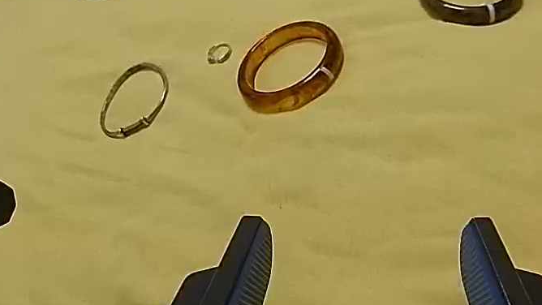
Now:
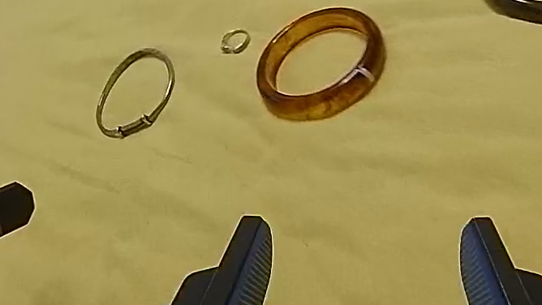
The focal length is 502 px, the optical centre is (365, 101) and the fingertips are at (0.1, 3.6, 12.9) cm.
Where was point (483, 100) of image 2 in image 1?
[421, 87]
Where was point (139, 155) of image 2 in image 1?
[140, 151]
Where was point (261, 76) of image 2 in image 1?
[242, 80]
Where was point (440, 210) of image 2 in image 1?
[386, 172]
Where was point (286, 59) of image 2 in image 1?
[262, 65]
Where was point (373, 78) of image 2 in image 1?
[332, 75]
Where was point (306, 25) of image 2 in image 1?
[278, 37]
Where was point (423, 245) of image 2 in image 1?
[373, 200]
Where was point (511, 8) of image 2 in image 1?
[446, 14]
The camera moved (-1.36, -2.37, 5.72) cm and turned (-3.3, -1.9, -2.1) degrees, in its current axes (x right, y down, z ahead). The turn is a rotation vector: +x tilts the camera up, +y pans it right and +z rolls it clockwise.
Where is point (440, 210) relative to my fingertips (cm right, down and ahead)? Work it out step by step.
In image 1: (386, 172)
Lens distortion: small
Corrected for the turn = (386, 172) rotated by (3.3, 1.9, 2.1) degrees = (400, 144)
Parallax in y = 144 − 210 = -66 px
Pixels from centre = 144 − 101 = 43 px
Depth = (focal length × move down − pixels from centre × move ahead) ÷ parallax = (502 × (-2.37) − 43 × 5.72) ÷ (-66) = (-1189.74 − 245.96) ÷ (-66) = -1435.7 ÷ (-66) = 21.8 cm
Right of the camera = (x − centre x) × depth ÷ focal length = (440 − 365) × 21.8 ÷ 502 = 3.3 cm
Down from the camera = (y − centre y) × depth ÷ focal length = (210 − 101) × 21.8 ÷ 502 = 4.7 cm
Offset = (right, down, depth) − fingertips = (3.3, 4.7, 21.8) − (0.1, 3.6, 12.9) = (3.2, 1.1, 8.9) cm
Between the fingers? no
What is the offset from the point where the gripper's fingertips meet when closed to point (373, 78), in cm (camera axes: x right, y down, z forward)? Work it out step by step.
In image 1: (332, 75)
Lens distortion: small
Corrected for the turn = (332, 75) rotated by (3.3, 1.9, 2.1) degrees = (350, 45)
Parallax in y = 45 − 78 = -33 px
Pixels from centre = 45 − 101 = -56 px
Depth = (focal length × move down − pixels from centre × move ahead) ÷ parallax = (502 × (-2.37) − (-56) × 5.72) ÷ (-33) = (-1189.74 − (-320.32)) ÷ (-33) = -869.42 ÷ (-33) = 26.3 cm
Right of the camera = (x − centre x) × depth ÷ focal length = (373 − 365) × 26.3 ÷ 502 = 0.4 cm
Down from the camera = (y − centre y) × depth ÷ focal length = (78 − 101) × 26.3 ÷ 502 = -1.2 cm
Offset = (right, down, depth) − fingertips = (0.4, -1.2, 26.3) − (0.1, 3.6, 12.9) = (0.3, -4.8, 13.4) cm
Between the fingers? no
